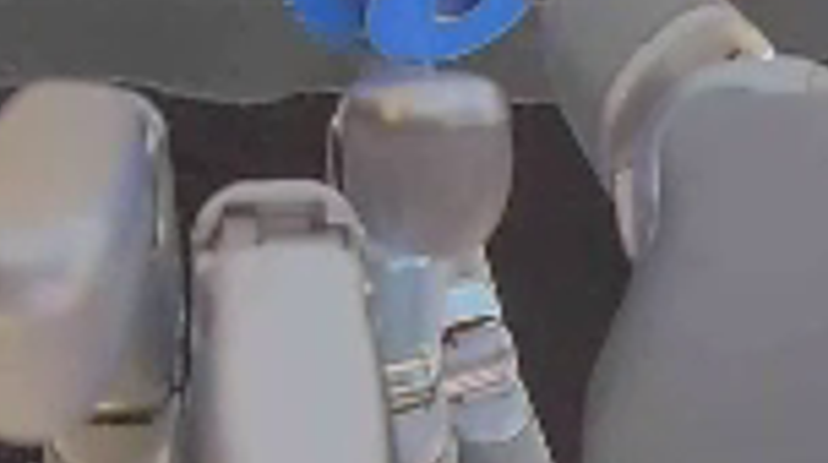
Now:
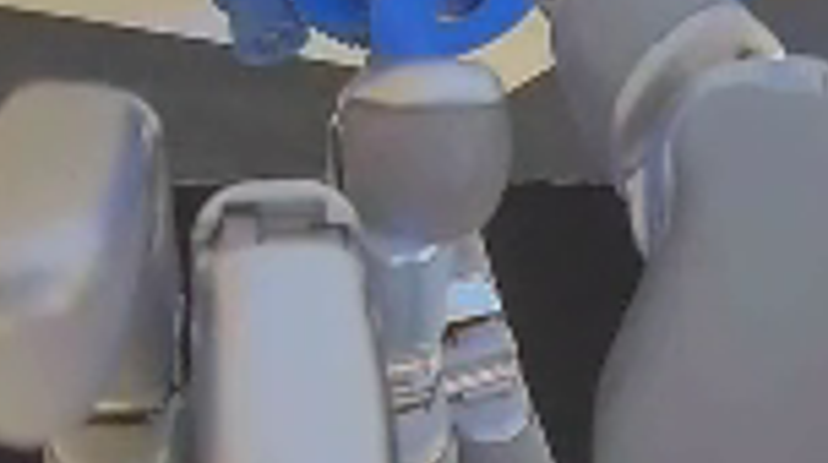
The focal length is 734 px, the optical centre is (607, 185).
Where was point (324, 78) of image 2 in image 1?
hidden
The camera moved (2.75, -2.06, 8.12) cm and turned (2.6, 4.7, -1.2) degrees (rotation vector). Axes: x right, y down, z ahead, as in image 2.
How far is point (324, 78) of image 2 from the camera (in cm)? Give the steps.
In image 1: hidden, so can't triangulate
Estimated depth ≈ 23.9 cm
